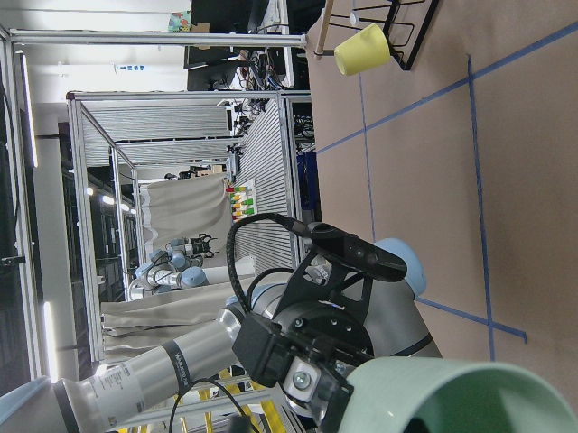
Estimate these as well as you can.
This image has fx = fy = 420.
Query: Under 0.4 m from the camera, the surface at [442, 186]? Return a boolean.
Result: False
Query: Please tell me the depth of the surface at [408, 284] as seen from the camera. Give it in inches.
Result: 15.9 in.
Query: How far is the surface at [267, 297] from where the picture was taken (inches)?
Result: 16.0 in.
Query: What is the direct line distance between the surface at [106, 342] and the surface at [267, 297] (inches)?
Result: 66.2 in.
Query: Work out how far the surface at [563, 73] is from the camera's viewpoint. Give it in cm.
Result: 51.1 cm.
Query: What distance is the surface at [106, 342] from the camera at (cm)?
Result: 181.8 cm.
